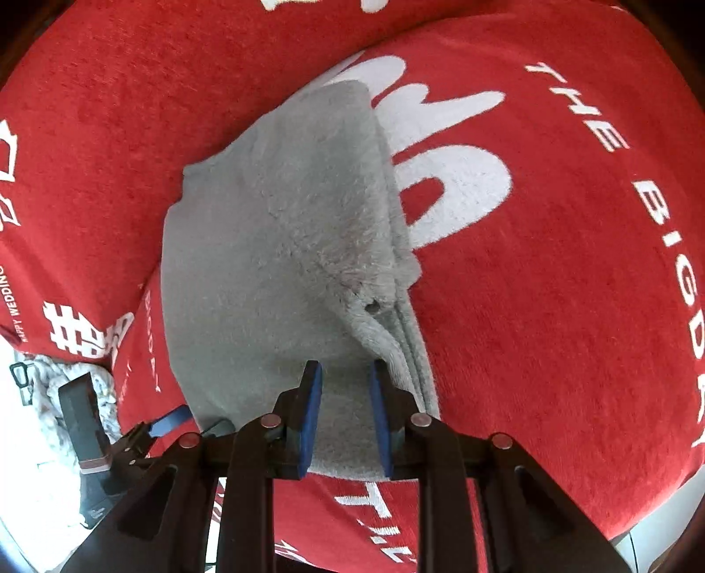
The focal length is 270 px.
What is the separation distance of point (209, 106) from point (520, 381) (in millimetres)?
296

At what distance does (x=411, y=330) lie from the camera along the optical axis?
120 mm

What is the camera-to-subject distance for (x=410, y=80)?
151mm

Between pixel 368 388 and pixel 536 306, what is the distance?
0.308 ft

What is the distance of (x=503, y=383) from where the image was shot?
0.363 ft

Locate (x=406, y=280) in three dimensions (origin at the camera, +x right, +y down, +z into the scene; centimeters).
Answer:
(2.9, -0.7, 12.8)

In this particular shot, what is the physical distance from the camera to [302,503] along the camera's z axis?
0.571 ft

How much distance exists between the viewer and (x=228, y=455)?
6.6cm

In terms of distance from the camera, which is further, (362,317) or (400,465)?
(362,317)

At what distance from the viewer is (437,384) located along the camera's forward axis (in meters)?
0.13

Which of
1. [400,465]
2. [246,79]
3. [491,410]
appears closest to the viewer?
[400,465]

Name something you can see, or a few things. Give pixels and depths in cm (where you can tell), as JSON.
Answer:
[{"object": "garment", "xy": [273, 247], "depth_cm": 15.8}, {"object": "white knitted cloth", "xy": [49, 384]}]

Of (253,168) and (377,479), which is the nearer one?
(377,479)

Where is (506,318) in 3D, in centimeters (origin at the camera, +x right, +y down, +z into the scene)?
(7.8, 1.1, 11.4)

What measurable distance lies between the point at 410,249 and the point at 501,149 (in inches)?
3.28

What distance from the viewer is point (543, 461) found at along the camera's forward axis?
0.09 metres

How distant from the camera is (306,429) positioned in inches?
3.03

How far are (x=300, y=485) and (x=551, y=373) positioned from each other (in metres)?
0.19
